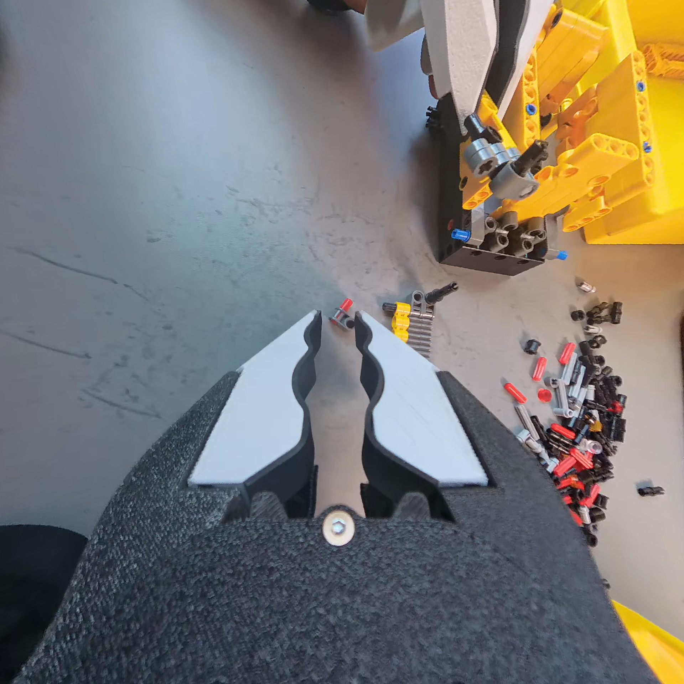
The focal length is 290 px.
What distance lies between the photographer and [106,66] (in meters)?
0.15

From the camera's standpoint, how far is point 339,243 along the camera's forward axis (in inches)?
6.65

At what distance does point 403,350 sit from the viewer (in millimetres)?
105

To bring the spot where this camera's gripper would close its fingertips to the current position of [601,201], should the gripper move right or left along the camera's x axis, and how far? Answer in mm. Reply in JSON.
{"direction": "right", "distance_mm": 129}

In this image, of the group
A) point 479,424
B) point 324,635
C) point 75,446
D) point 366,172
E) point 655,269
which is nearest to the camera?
point 324,635

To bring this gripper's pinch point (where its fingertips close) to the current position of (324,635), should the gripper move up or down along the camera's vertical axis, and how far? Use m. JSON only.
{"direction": "down", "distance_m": 0.055}

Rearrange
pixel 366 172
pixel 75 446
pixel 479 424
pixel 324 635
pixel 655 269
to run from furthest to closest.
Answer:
pixel 655 269
pixel 366 172
pixel 75 446
pixel 479 424
pixel 324 635

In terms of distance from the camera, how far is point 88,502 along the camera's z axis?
126 mm

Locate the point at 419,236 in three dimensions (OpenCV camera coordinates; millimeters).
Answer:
(49, -67, 182)

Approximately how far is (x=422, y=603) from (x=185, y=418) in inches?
2.65

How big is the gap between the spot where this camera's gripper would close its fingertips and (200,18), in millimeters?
190

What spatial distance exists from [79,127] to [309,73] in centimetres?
13.0

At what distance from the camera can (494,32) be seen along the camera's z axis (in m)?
0.09

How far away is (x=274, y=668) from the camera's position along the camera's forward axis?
0.04 meters

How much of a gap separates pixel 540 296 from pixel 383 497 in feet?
0.55

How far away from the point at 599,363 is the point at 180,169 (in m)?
0.29

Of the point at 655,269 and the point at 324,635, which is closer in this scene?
the point at 324,635

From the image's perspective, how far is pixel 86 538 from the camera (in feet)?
0.41

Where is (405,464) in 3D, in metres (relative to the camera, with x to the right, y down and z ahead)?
(0.015, 0.028, 0.067)

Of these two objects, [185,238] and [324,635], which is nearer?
[324,635]

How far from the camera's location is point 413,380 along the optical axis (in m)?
0.09

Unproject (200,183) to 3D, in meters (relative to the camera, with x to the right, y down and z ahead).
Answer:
(-0.076, -0.085, 0.154)

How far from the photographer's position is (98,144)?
0.14 metres

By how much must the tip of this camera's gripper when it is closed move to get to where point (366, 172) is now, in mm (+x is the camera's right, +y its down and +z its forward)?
(15, -91, 26)

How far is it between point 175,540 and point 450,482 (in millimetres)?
56

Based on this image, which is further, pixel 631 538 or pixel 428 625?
pixel 631 538

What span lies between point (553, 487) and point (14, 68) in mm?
274
